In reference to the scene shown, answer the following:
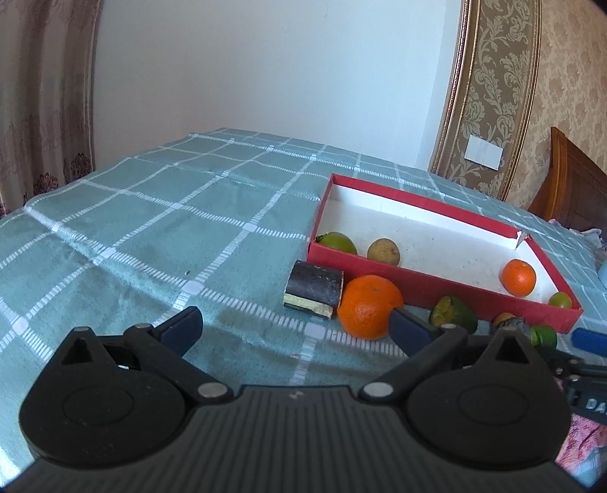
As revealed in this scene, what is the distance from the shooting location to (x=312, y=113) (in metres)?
0.819

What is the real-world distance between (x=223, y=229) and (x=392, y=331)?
18.5 centimetres

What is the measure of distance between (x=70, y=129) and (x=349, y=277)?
1058 mm

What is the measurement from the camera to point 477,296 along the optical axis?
18.4 cm

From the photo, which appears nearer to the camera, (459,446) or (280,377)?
(459,446)

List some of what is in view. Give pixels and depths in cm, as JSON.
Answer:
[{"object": "tablecloth", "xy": [151, 227], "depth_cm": 24.1}, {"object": "large orange", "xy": [368, 306], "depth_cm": 16.0}]

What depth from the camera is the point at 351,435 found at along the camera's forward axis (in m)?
0.046

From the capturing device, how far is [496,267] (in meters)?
0.285

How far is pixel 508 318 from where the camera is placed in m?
0.173

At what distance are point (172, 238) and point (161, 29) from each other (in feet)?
2.783

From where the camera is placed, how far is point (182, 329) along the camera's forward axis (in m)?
0.112

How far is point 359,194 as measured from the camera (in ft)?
1.159

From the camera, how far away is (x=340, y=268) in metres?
0.200

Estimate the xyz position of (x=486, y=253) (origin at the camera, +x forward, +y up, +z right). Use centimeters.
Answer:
(30.8, -1.7, 24.7)

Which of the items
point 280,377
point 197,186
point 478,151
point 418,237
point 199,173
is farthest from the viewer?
point 478,151

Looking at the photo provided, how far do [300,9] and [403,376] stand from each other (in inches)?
36.92

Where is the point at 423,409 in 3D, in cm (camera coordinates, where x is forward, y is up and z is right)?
(4.9, -3.7, 2.8)

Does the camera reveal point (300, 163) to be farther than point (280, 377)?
Yes
